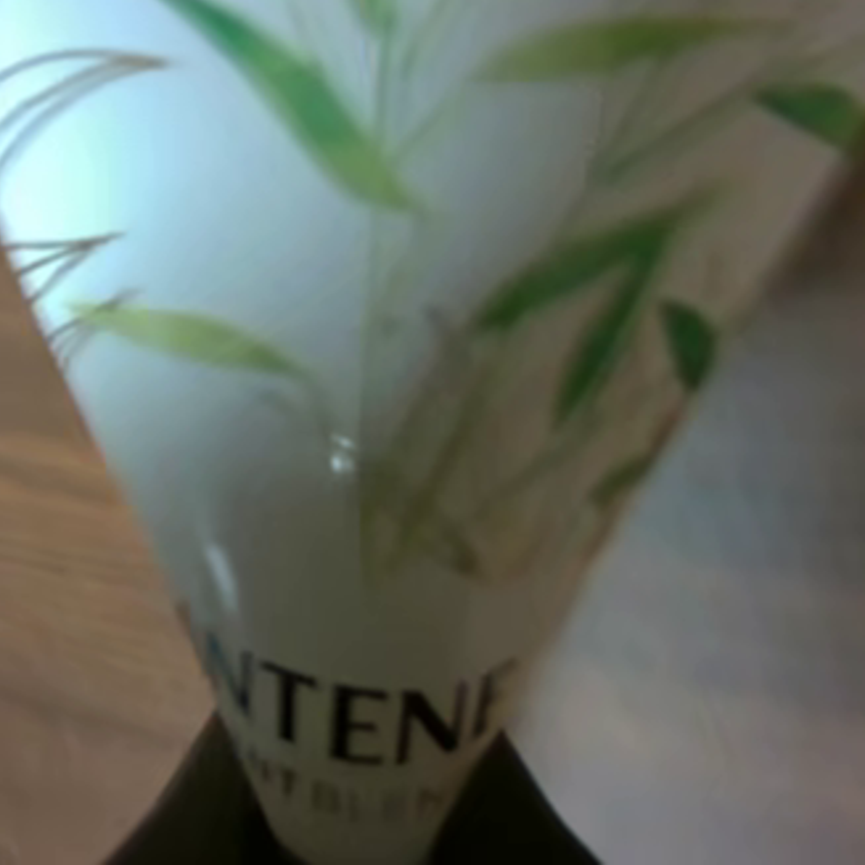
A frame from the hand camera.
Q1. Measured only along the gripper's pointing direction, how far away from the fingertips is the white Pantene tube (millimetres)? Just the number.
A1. 7

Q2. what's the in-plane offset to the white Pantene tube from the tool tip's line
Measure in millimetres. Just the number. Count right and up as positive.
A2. +5, +57

